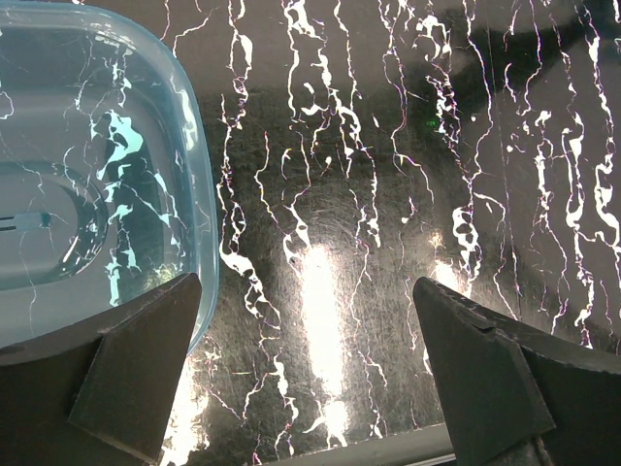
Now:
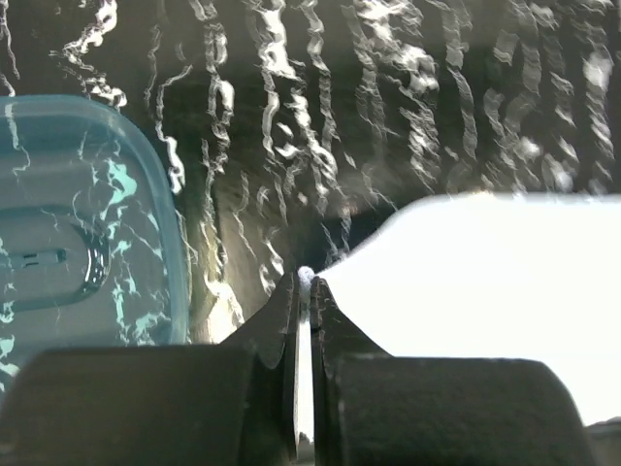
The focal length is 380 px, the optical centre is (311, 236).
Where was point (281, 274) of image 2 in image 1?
[306, 243]
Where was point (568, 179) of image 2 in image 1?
[579, 146]
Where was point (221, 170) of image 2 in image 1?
[239, 127]
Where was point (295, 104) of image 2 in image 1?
[317, 63]
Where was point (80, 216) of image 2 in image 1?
[71, 174]
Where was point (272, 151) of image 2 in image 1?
[294, 109]
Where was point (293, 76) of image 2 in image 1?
[314, 34]
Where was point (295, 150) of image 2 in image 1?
[318, 109]
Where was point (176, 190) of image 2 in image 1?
[188, 147]
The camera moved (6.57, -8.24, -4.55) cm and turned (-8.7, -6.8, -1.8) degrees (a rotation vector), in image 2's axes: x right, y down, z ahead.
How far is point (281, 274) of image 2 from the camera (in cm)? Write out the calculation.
Same point in image 1: (306, 243)
Lens distortion: small
With the camera's turn undone = (306, 243) rotated by (8.7, 6.8, 1.8) degrees = (352, 185)
Shift in y = 185 - 274 = -89 px
Pixels from centre = 185 - 236 = -51 px
Depth = (focal length · move down - pixels from centre · move ahead) / shift = (380 · (-8.24) - (-51) · (-4.55)) / (-89) = (-3131.2 - 232.05) / (-89) = -3363.25 / (-89) = 37.8 cm
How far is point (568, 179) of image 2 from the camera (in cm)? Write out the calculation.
Same point in image 1: (579, 146)
Lens distortion: small
With the camera's turn undone = (579, 146) rotated by (8.7, 6.8, 1.8) degrees = (674, 80)
Shift in x = 674 - 568 = 106 px
Pixels from centre = 674 - 311 = 363 px
Depth = (focal length · move right - pixels from centre · move ahead) / shift = (380 · 6.57 - 363 · (-4.55)) / 106 = (2496.6 - (-1651.65)) / 106 = 4148.25 / 106 = 39.1 cm
